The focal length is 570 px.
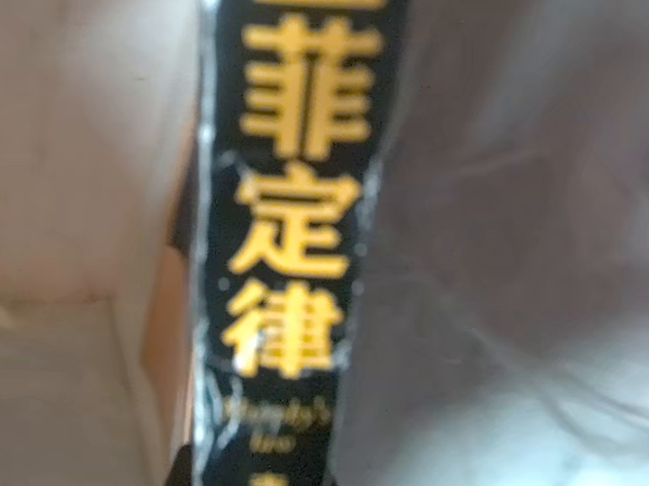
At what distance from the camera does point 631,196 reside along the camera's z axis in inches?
5.20

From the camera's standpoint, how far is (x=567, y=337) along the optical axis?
0.143 m

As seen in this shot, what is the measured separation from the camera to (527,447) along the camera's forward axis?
0.522ft

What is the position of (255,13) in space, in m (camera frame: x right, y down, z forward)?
(-0.006, -0.018, 0.045)

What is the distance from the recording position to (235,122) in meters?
0.048

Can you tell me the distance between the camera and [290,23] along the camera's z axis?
0.045 m

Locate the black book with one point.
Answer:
(303,101)

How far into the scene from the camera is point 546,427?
0.155 metres

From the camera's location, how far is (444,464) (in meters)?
0.177

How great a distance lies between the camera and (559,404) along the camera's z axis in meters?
0.150
